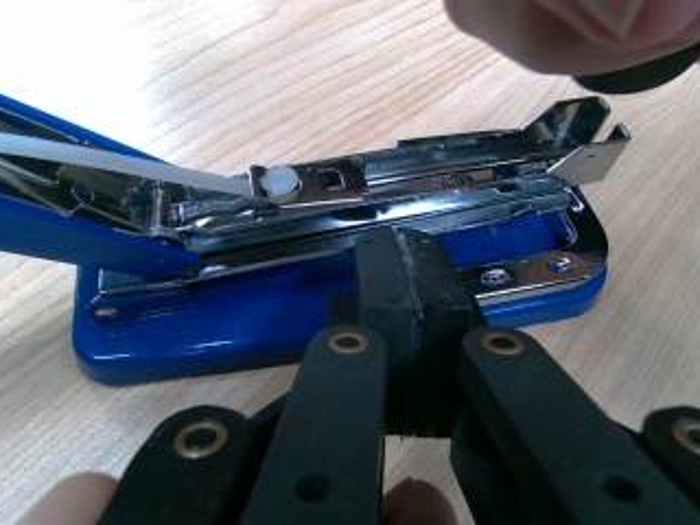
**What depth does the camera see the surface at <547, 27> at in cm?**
Roughly 6.6 cm

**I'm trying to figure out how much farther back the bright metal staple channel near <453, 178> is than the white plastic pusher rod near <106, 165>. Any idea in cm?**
Roughly 2.4 cm

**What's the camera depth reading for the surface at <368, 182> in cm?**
Roughly 10.4 cm

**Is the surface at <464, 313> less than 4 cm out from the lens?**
No

